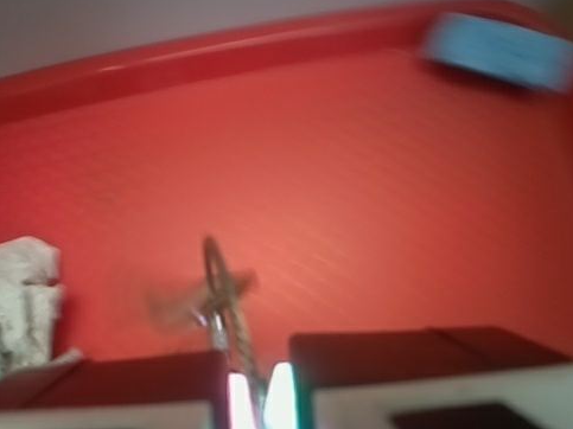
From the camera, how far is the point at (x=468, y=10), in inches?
8.2

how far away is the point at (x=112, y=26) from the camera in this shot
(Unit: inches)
7.2

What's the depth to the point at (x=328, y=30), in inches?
8.0

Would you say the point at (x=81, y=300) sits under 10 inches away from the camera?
yes

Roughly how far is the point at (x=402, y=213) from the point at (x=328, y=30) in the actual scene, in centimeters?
9.9

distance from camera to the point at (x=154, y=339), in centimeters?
17.2

